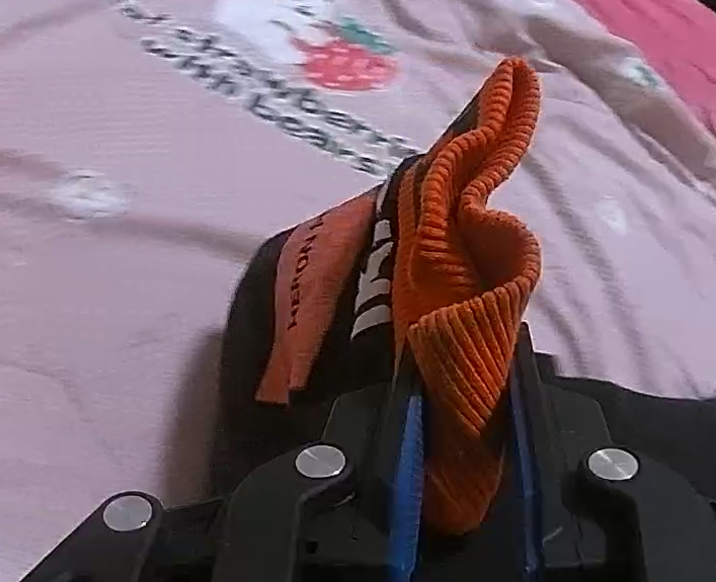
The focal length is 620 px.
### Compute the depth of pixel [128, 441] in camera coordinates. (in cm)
21.9

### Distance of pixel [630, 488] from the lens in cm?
6.8

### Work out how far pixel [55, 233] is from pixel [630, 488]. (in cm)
24.8

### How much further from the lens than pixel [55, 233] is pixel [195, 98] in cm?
9.3

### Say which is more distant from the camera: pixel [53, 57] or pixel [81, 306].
pixel [53, 57]

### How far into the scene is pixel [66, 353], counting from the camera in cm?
22.6

